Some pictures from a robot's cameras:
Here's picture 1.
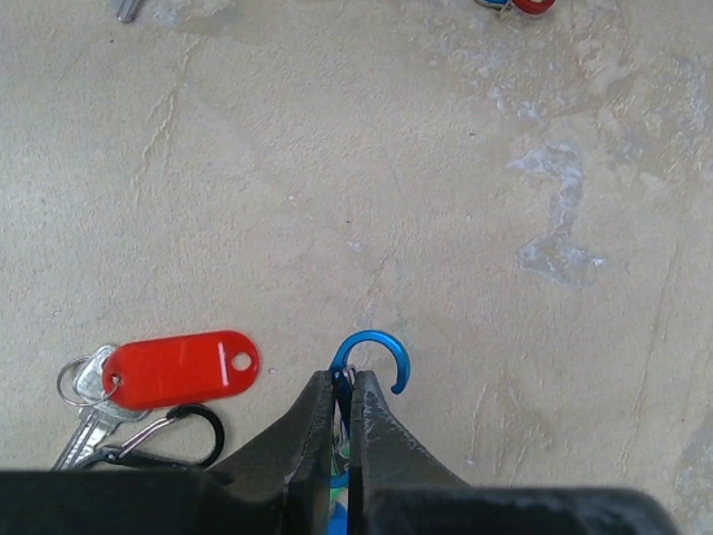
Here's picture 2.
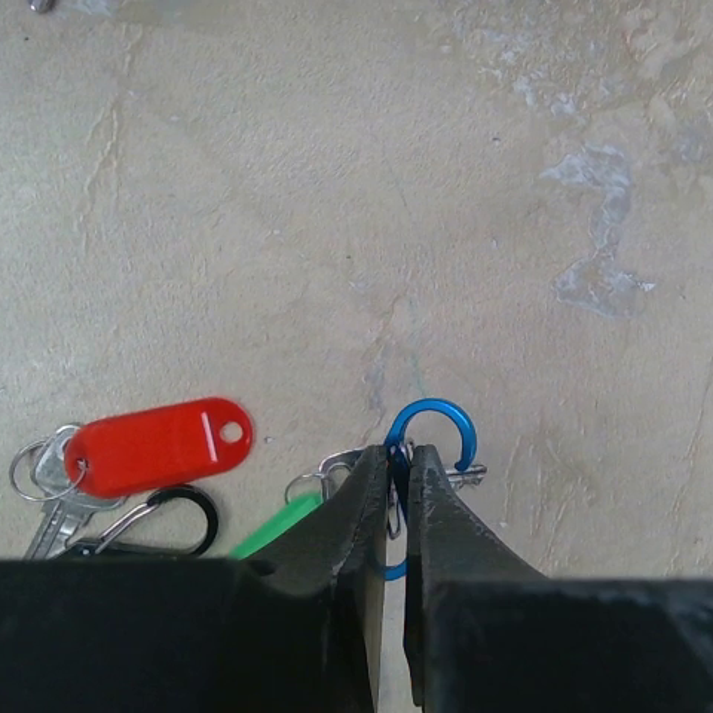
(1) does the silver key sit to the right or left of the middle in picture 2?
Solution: Left
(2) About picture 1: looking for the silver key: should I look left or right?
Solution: Left
